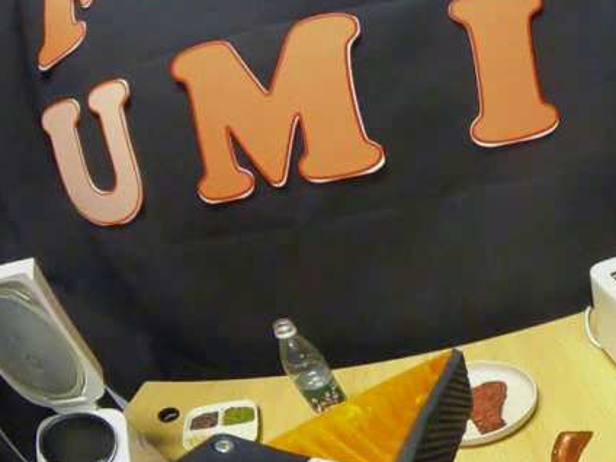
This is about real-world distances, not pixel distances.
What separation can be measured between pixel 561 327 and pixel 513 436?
0.311 m

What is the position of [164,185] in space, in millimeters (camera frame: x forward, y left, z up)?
(935, 306, 85)

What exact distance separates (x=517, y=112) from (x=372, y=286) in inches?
18.22

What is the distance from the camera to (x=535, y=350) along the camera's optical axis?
0.713 meters

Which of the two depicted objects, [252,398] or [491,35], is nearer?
[491,35]

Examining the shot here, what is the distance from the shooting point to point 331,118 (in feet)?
2.652

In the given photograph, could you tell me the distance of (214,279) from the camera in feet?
3.205

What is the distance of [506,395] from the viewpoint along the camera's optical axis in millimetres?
616

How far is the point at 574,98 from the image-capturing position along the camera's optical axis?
70.1 centimetres

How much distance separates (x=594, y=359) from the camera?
0.611 metres

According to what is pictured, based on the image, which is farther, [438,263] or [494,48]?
[438,263]

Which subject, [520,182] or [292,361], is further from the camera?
[520,182]

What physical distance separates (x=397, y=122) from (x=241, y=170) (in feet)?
1.023

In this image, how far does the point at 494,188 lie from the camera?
0.784 meters

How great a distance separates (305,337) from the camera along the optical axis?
969 mm

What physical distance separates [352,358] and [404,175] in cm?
44.9

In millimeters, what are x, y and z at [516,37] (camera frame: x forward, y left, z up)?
(693, -346, 391)

